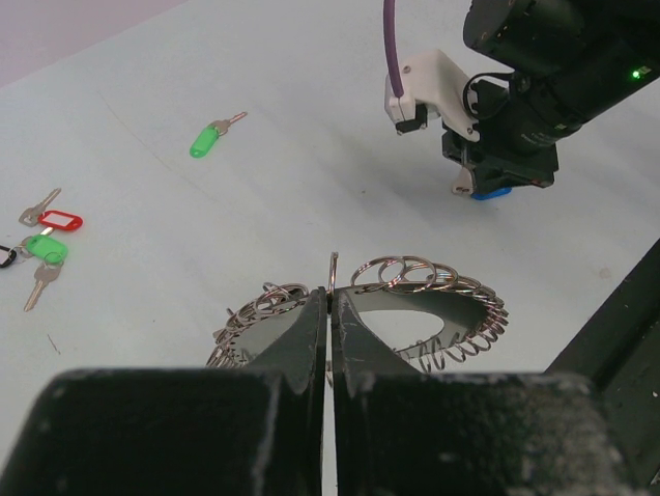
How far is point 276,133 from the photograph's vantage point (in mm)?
492

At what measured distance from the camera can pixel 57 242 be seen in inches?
16.40

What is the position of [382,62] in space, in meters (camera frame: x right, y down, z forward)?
(0.072, -0.252, 0.552)

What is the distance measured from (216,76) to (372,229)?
12.37 inches

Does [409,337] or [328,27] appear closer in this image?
[409,337]

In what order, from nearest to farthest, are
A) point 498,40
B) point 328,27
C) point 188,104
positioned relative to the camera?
point 498,40
point 188,104
point 328,27

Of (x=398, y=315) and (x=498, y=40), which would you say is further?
(x=398, y=315)

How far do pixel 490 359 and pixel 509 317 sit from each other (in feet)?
0.154

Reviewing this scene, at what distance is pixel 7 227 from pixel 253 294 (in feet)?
0.926

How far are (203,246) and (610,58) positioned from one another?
0.365 m

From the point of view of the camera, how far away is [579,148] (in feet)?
1.552

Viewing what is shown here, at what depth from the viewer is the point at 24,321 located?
1.252 ft

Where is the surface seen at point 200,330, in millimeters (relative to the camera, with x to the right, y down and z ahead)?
(-120, 76, 374)

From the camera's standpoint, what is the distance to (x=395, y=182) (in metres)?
0.452

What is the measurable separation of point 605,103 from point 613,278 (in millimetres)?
210

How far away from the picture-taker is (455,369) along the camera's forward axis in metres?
0.353

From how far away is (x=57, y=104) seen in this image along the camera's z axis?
522 mm

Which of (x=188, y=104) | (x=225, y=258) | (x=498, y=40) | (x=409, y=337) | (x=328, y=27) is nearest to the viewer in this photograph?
(x=498, y=40)

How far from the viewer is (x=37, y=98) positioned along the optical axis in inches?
20.79

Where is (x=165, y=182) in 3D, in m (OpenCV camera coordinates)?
(-0.187, -0.074, 0.460)

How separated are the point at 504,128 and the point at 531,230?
15.4 cm

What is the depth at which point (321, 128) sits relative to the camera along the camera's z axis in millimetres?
494

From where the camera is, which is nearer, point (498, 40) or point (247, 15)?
point (498, 40)
